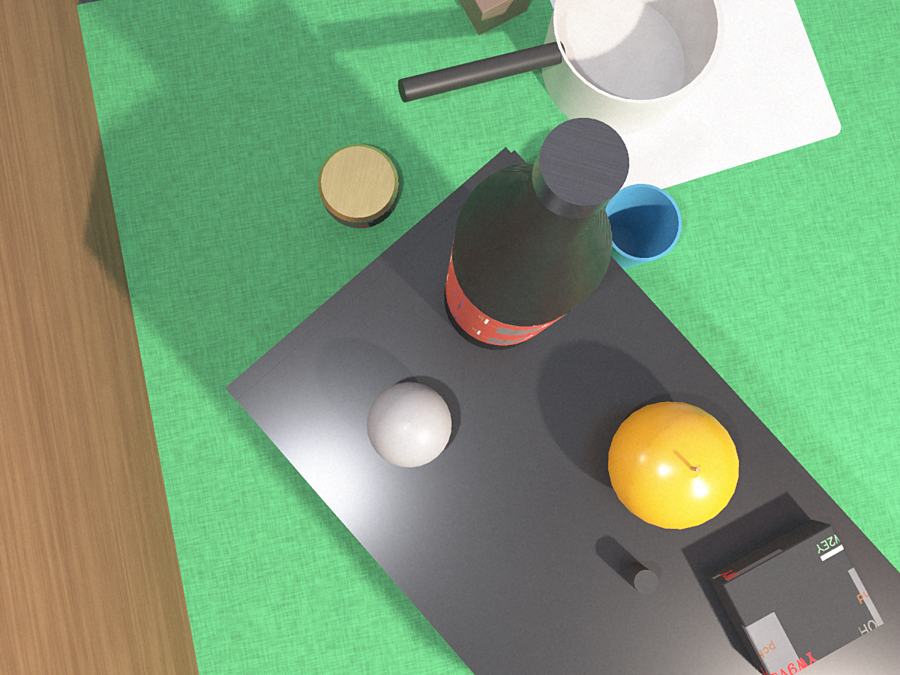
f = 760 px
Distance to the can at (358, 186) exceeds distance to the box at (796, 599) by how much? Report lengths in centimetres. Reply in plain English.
That's about 29.0 cm.
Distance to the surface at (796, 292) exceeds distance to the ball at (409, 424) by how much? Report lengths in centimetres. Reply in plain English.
That's about 35.9 cm.
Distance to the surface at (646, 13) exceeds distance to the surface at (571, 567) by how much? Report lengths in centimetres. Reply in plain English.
That's about 32.9 cm.
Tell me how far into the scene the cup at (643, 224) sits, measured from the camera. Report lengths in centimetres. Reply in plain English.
80.5 cm.
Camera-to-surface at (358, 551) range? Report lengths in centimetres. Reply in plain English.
It's about 79.9 cm away.
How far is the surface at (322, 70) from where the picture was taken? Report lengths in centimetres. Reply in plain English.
The depth is 84.8 cm.
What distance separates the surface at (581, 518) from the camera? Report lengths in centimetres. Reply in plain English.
The surface at (581, 518) sits about 53.9 cm away.
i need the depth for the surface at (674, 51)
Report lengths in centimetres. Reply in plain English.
Approximately 86.1 cm.
